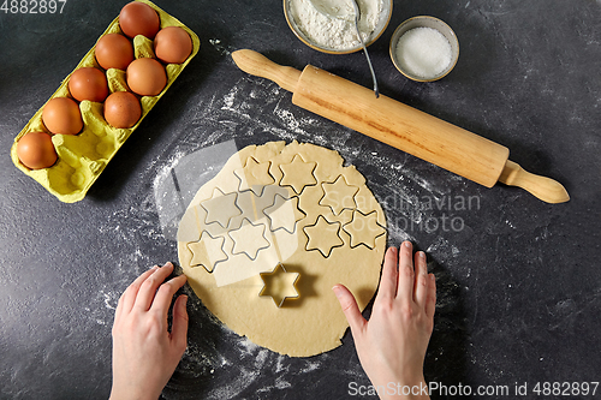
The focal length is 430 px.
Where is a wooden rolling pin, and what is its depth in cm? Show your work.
Position in the image: (400, 126)
Opposite edges: (232, 54), (569, 198)
Size in pixels = sqrt((569 - 232)**2 + (198 - 54)**2) = 366 px
Actual size ~ 41.7 cm
Depth = focal length * actual size / size in pixels = 430 * 41.7 / 366 = 49.0 cm
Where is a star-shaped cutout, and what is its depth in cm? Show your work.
Position in the image: (249, 239)
Opposite edges: (232, 249), (263, 232)
Size in pixels = sqrt((263 - 232)**2 + (249 - 232)**2) = 35 px
Actual size ~ 4.3 cm
Depth = focal length * actual size / size in pixels = 430 * 4.3 / 35 = 52.8 cm
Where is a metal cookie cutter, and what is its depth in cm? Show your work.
Position in the image: (279, 285)
Opposite edges: (261, 279), (297, 290)
Size in pixels = sqrt((297 - 261)**2 + (290 - 279)**2) = 38 px
Actual size ~ 4.5 cm
Depth = focal length * actual size / size in pixels = 430 * 4.5 / 38 = 50.9 cm
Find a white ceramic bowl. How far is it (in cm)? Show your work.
Position in the image: (424, 24)
Opposite edges: (391, 42), (458, 47)
Size in pixels = sqrt((458 - 391)**2 + (47 - 42)**2) = 67 px
Actual size ~ 7.9 cm
Depth = focal length * actual size / size in pixels = 430 * 7.9 / 67 = 50.7 cm
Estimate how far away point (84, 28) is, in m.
0.558
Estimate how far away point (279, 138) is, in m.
0.550
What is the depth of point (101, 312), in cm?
53.5
